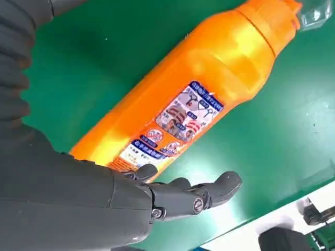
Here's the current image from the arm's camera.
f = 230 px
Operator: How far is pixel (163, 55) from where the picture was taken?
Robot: 21.4 cm.
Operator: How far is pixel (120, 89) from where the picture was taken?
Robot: 22.9 cm.
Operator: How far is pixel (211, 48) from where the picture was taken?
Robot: 17.0 cm.
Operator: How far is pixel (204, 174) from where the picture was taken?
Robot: 36.9 cm.
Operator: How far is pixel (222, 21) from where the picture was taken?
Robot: 17.2 cm.
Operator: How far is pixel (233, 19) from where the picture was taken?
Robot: 17.0 cm.
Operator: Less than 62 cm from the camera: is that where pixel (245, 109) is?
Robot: Yes.
